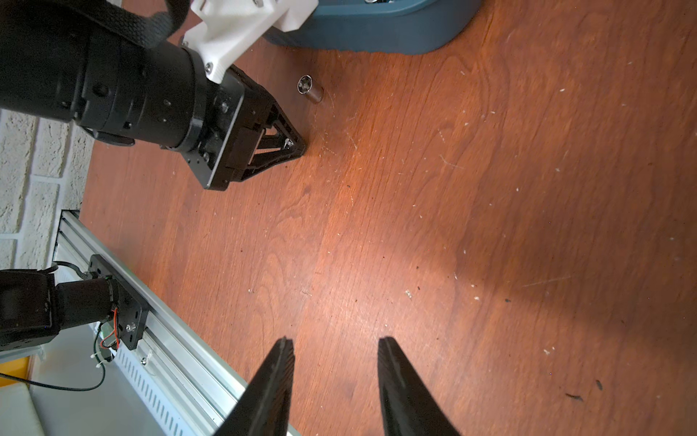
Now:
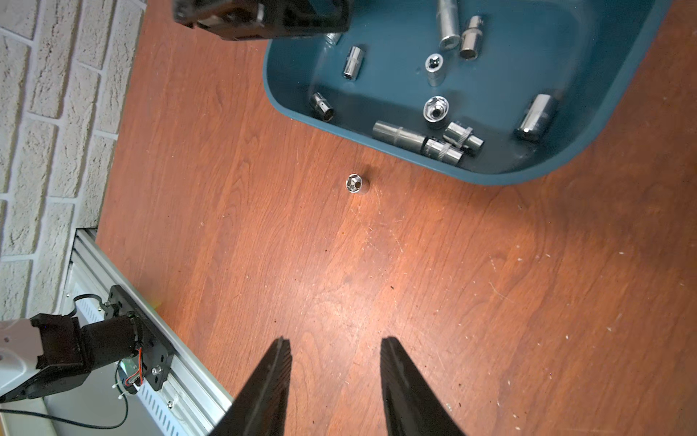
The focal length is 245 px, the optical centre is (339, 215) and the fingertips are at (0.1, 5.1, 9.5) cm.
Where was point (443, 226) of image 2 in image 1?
[393, 112]
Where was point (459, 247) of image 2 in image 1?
[409, 128]
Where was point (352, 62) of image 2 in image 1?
out of view
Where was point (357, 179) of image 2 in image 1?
[307, 81]
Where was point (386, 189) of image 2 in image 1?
[339, 91]
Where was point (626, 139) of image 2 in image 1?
out of view
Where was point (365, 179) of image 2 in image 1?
[319, 86]
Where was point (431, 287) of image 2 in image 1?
[384, 175]
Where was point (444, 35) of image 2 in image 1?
out of view
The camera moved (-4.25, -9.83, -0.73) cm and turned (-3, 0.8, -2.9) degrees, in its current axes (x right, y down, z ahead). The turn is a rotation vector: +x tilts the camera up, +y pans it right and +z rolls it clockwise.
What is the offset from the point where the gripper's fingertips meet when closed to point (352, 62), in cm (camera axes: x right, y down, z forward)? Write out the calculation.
In image 1: out of view, so can't triangulate
Depth ~ 24.1 cm
Right of the camera ~ 1.3 cm
Down from the camera ~ -14.1 cm
Offset = (right, down, depth) - fingertips = (1.3, -14.1, 24.1) - (0.1, 5.1, 9.5) = (1.2, -19.2, 14.6) cm
Would the fingertips close on that exact spot? no
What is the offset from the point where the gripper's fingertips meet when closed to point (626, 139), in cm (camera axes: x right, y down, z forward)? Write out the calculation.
In image 1: out of view, so can't triangulate
Depth ~ 16.1 cm
Right of the camera ~ 19.0 cm
Down from the camera ~ -4.7 cm
Offset = (right, down, depth) - fingertips = (19.0, -4.7, 16.1) - (0.1, 5.1, 9.5) = (18.9, -9.8, 6.6) cm
Would the fingertips close on that exact spot? no
